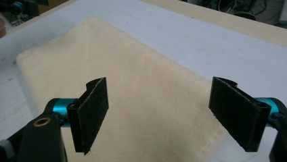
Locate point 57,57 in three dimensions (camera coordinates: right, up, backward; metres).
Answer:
(-0.157, 0.044, -0.268)

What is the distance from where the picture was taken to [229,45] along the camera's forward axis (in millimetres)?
241

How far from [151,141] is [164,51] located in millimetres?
165

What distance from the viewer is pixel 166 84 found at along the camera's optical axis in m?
0.18

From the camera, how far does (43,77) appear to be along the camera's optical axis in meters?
0.24

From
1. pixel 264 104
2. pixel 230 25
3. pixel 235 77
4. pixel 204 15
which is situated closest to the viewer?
pixel 264 104

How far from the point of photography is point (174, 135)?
14.5 centimetres

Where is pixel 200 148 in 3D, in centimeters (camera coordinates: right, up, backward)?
(5.2, -6.2, -13.2)

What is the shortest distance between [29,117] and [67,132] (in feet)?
0.28

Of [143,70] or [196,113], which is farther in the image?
[143,70]

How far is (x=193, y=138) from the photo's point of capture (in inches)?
5.47

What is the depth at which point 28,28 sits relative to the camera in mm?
429

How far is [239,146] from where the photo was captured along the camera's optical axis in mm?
151

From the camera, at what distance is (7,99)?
260mm

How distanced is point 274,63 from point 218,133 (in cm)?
15.1

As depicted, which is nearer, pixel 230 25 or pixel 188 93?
pixel 188 93

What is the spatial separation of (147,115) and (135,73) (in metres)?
0.07

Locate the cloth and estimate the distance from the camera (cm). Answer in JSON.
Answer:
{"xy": [135, 77], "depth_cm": 20.0}
